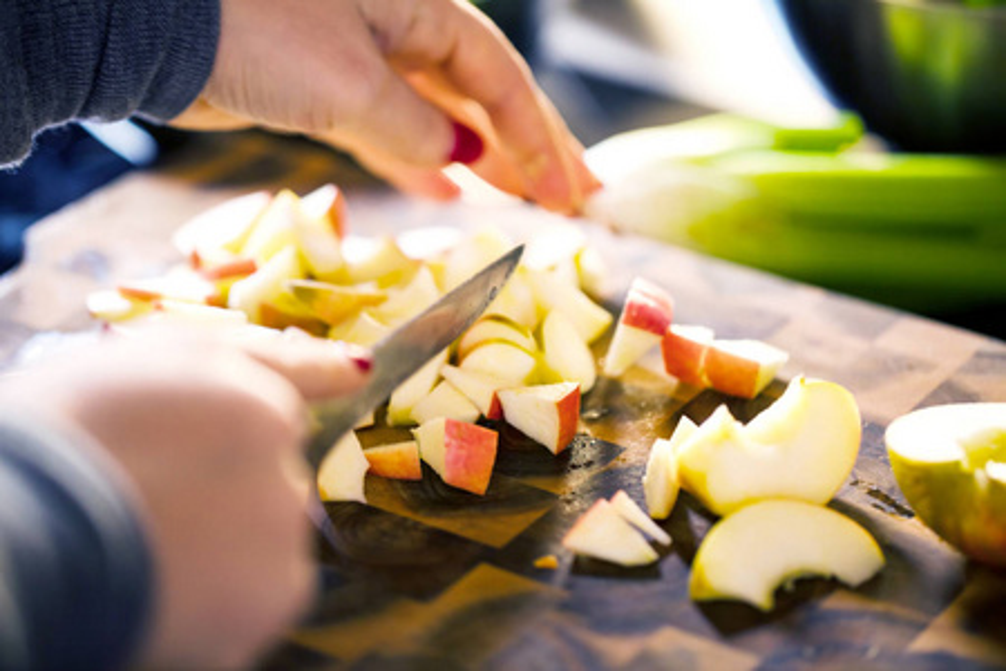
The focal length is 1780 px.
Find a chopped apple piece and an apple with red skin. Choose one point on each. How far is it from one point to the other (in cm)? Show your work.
Chopped apple piece: at (781, 551), depth ~ 61.0 cm
Apple with red skin: at (459, 452), depth ~ 66.8 cm
Gap in the image plane ~ 11.6 cm
Depth gap = 66.8 - 61.0 = 5.8 cm
Straight-line distance = sqrt(gap in the image plane**2 + depth gap**2) = sqrt(11.6**2 + 5.8**2) = 13.0 cm
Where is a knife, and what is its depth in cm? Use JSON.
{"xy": [403, 365], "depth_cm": 64.0}
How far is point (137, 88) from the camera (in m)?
0.743
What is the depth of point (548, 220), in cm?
87.9
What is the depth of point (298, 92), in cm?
75.2
